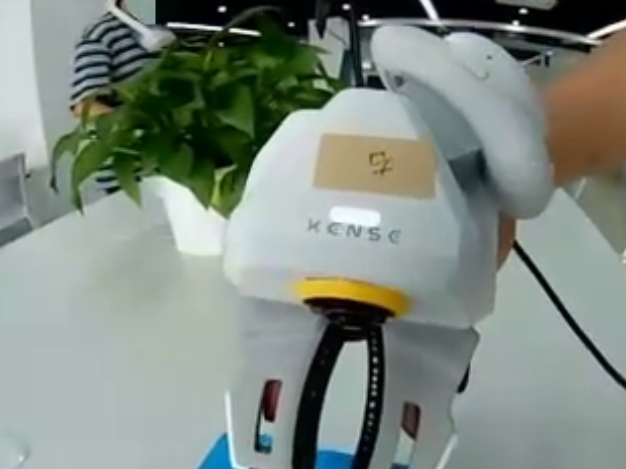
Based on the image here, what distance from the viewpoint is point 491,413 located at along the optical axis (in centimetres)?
28.2

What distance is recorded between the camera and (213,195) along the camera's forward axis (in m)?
0.507

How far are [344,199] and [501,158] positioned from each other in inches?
1.51

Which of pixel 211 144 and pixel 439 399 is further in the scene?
pixel 211 144

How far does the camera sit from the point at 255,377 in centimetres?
14.2

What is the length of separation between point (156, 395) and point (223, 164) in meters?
0.293

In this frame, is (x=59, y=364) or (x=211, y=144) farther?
(x=211, y=144)

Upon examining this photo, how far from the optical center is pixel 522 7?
470.4 centimetres

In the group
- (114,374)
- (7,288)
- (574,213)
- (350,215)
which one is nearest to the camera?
(350,215)

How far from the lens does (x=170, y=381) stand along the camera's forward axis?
0.340 metres

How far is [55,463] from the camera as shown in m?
0.243

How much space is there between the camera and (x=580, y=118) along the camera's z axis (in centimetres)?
17.1

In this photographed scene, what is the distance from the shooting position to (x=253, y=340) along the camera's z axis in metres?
0.146

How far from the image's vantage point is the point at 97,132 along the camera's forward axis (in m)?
0.467

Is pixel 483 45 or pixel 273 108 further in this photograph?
pixel 273 108

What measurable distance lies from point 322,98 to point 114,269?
384mm

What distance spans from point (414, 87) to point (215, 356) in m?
0.332

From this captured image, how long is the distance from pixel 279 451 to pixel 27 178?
2.678 metres

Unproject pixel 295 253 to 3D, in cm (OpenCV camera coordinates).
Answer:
(-0.4, 0.4, 8.7)

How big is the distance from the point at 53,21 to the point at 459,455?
339.1 cm

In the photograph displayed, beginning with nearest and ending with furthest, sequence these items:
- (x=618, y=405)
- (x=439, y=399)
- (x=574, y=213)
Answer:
1. (x=439, y=399)
2. (x=618, y=405)
3. (x=574, y=213)

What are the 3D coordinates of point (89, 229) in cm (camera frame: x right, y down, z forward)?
(-46.8, -2.8, 81.6)

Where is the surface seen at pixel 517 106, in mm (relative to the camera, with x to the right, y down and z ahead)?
(46, -31, 87)
